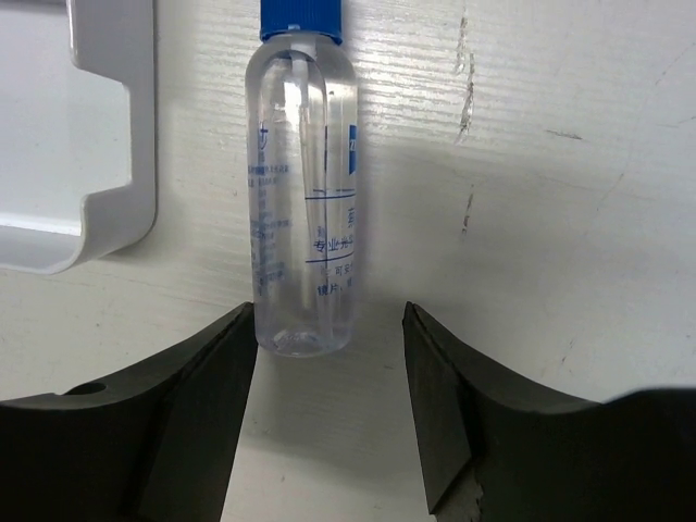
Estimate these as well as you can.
### The white stepped tray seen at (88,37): still ahead of the fingertips after they advance 0.07 meters in the direction they face? Return a boolean.
false

### Which way is the white stepped tray from the gripper, left or right?
left

